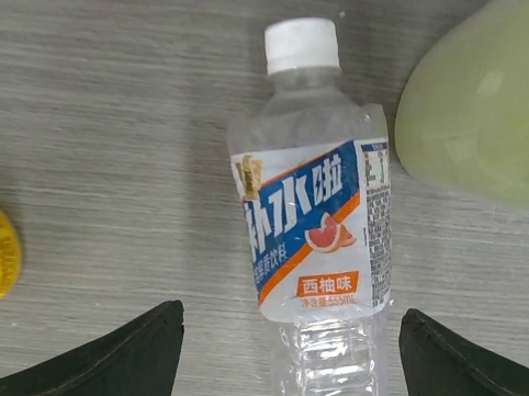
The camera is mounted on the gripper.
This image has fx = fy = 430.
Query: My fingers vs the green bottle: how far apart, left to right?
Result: That's 5.9cm right.
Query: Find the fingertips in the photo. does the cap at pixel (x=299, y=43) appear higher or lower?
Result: The cap at pixel (x=299, y=43) is higher in the photo.
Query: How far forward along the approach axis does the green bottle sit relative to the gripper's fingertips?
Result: The green bottle: 1.6cm.
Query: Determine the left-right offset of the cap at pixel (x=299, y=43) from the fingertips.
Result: My estimate is 0.3cm right.
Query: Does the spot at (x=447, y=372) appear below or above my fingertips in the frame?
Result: The spot at (x=447, y=372) appears below the fingertips in the frame.
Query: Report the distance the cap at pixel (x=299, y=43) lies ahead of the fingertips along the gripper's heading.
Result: 9.2cm in the pointing direction.
